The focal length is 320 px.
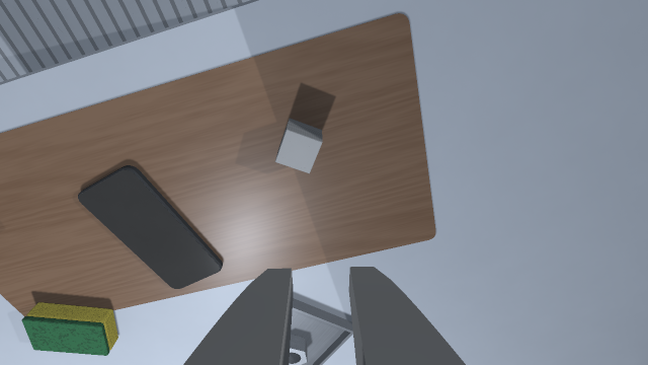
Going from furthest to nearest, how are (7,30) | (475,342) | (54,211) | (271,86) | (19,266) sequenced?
(7,30) → (475,342) → (19,266) → (54,211) → (271,86)

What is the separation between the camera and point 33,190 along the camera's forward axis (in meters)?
0.320

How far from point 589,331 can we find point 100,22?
1.316m

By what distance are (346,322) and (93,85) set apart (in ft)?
1.264

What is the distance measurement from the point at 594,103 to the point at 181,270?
456mm

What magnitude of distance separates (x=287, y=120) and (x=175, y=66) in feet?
0.339

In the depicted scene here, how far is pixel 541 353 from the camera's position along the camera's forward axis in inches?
18.59

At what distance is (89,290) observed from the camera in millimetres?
388

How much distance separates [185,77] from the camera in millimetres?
272

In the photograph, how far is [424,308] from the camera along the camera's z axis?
42.0 centimetres

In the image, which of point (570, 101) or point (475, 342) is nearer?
point (570, 101)

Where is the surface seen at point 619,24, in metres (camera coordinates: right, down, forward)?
(0.244, -0.130, 0.262)

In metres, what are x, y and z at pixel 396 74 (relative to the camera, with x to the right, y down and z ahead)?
(0.063, -0.094, 0.275)

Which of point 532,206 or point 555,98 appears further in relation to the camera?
point 532,206

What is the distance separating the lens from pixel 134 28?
0.929m

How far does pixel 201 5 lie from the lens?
0.905 meters

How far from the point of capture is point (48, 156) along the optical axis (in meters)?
0.304
